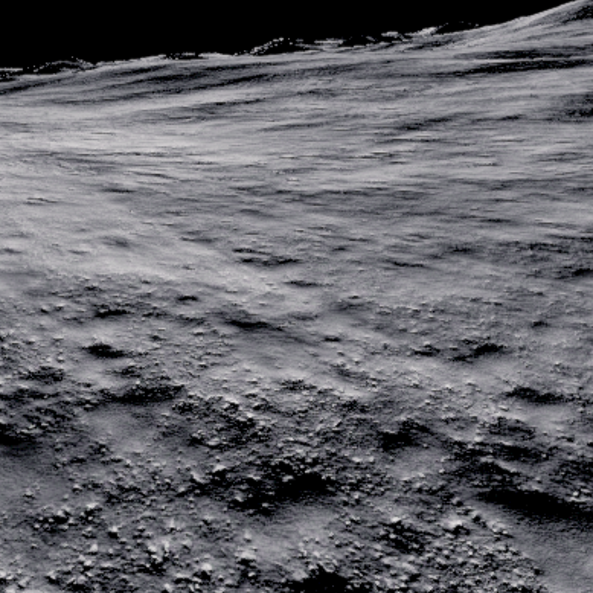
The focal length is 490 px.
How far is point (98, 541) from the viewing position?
438 cm

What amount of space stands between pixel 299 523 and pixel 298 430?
3.90 ft

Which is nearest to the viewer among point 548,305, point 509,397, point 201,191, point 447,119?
point 509,397

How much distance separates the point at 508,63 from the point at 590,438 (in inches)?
2296

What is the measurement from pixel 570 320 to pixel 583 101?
28090 millimetres

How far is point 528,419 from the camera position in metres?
6.81

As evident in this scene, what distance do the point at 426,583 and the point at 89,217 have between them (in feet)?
34.3

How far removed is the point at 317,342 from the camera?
25.5 ft

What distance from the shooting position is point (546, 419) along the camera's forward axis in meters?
6.85

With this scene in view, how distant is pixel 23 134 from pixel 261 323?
27.7 meters

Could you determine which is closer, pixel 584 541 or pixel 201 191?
pixel 584 541

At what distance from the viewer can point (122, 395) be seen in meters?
6.00

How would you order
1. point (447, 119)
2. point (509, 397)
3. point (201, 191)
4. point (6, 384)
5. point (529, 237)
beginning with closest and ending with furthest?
point (6, 384), point (509, 397), point (529, 237), point (201, 191), point (447, 119)

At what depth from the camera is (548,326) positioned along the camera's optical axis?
883cm

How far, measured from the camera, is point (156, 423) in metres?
5.68

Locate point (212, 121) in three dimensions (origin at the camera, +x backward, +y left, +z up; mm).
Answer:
(-34050, 6149, 12843)

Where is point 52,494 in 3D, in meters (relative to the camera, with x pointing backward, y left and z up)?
(-4.67, 2.41, -1.94)

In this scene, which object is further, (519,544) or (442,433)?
(442,433)

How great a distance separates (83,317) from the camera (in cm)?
738

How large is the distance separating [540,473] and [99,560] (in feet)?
15.4

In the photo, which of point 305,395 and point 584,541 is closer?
point 584,541

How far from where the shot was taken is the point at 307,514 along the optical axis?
504 cm

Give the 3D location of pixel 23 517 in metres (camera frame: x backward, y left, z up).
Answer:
(-4.42, 2.56, -2.06)
